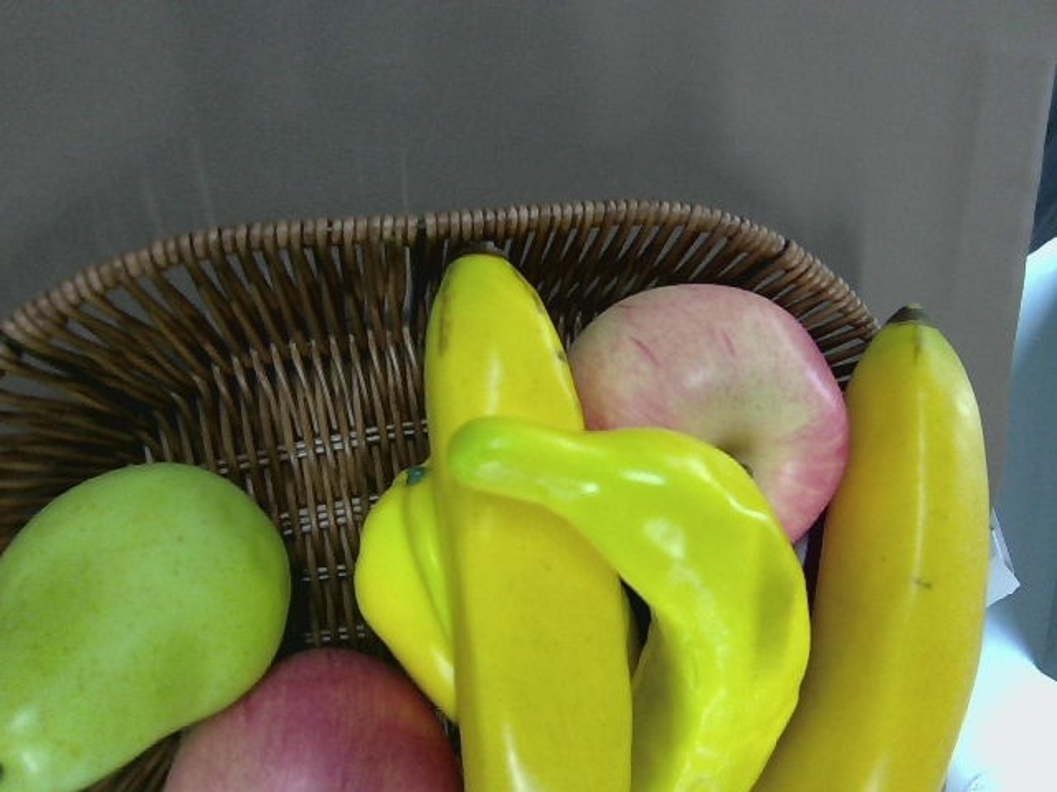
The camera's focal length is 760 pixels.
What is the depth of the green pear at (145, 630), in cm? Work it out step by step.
True size ≈ 6.8 cm
Edge pixels: (145, 466), (145, 749)
Size in the image = 749 - 466 = 283 px
Distance from the camera = focal length * true size / size in the image = 760 * 6.8 / 283 = 18.3 cm
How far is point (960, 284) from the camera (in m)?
0.29
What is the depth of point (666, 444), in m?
0.16
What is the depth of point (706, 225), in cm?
21.4
